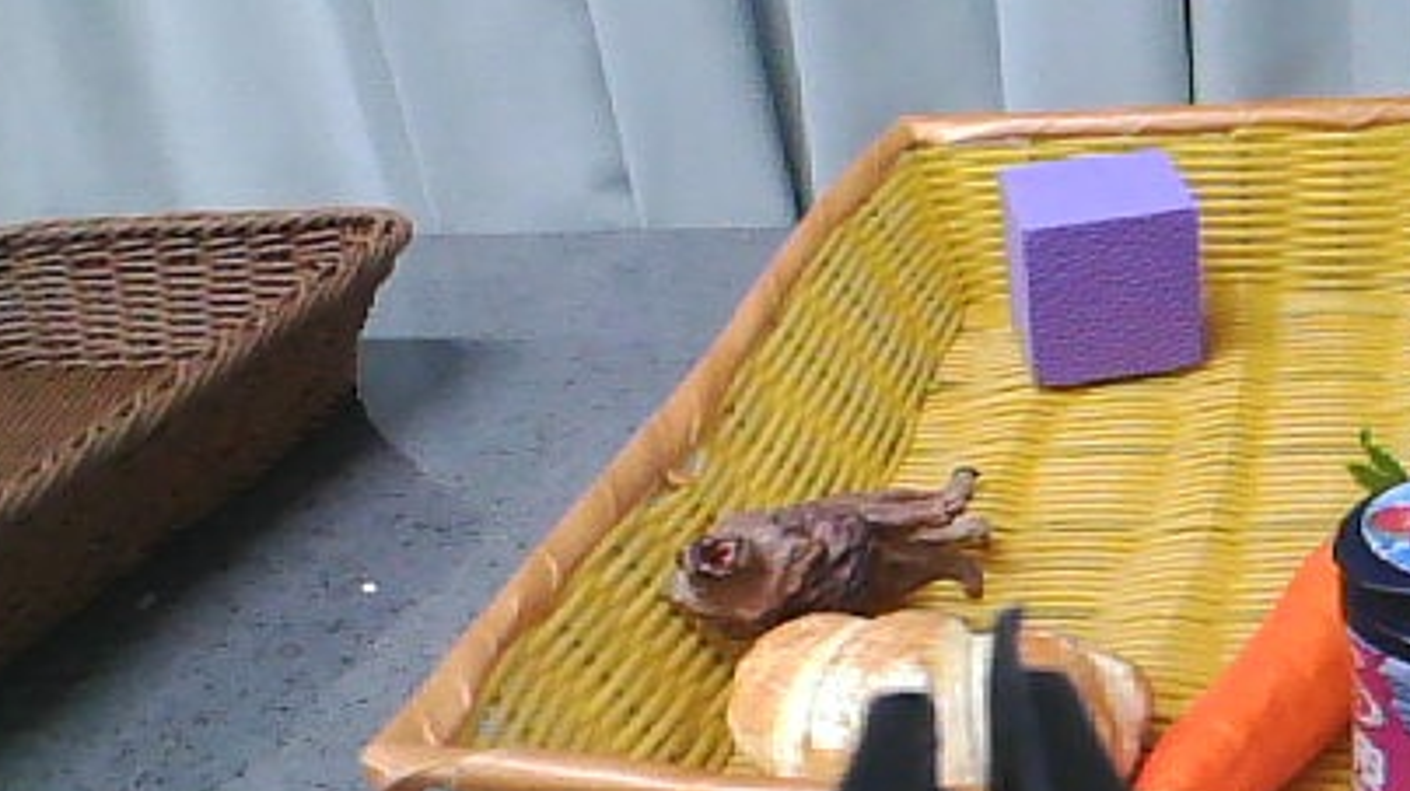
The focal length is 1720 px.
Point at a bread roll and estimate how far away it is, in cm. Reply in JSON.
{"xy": [802, 691], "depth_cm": 37.6}
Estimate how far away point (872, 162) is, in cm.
63.9
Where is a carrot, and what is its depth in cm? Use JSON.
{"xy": [1278, 701], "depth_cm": 38.3}
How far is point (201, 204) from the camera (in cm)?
93.6
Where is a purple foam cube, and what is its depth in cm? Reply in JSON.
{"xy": [1107, 243], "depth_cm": 56.8}
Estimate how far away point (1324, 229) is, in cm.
63.8
